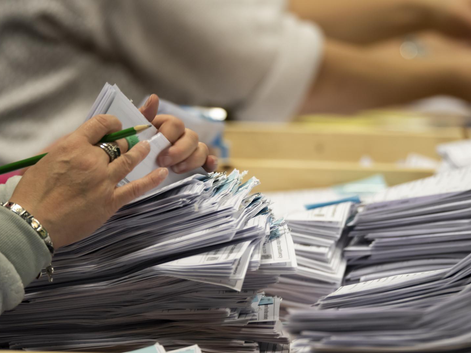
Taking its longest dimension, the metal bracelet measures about 7 centimetres.
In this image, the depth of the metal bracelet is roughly 64 centimetres.
